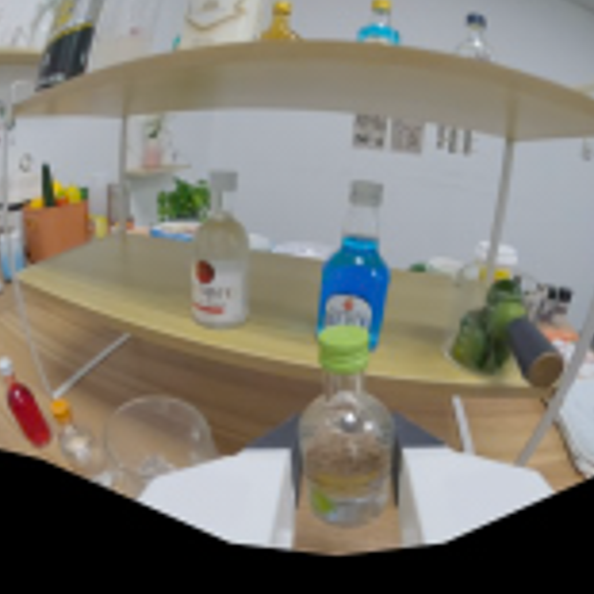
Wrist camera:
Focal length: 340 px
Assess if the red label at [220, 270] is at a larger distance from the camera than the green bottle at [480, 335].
Yes

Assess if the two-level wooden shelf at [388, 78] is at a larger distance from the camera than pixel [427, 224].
No

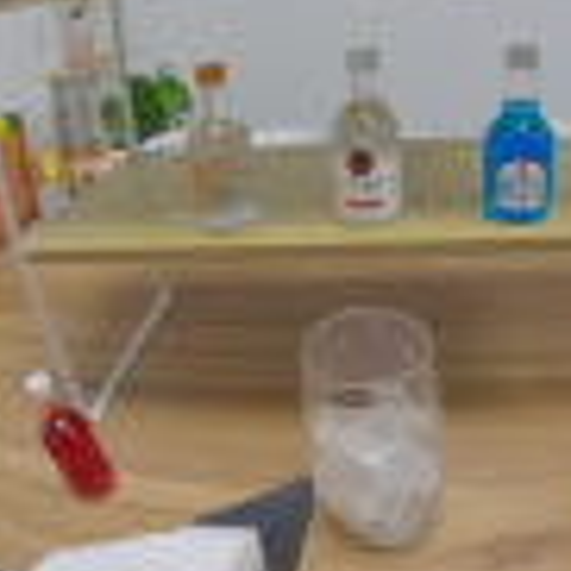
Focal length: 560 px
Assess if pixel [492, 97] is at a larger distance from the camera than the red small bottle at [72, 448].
Yes

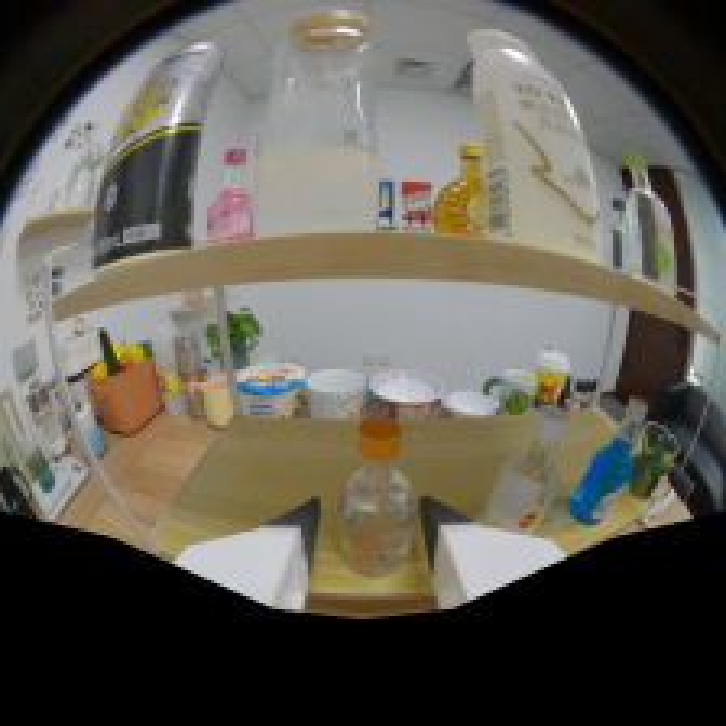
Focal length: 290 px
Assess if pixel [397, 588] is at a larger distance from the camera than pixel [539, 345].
No

